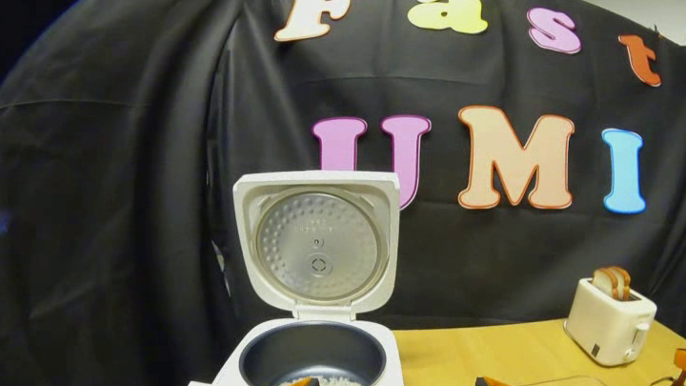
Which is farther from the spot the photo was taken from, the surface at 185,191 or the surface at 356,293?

The surface at 185,191

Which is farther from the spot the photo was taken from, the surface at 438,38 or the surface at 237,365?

The surface at 438,38

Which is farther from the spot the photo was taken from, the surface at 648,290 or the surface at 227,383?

The surface at 648,290

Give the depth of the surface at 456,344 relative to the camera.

55.6cm

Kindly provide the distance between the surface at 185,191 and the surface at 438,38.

77.2cm

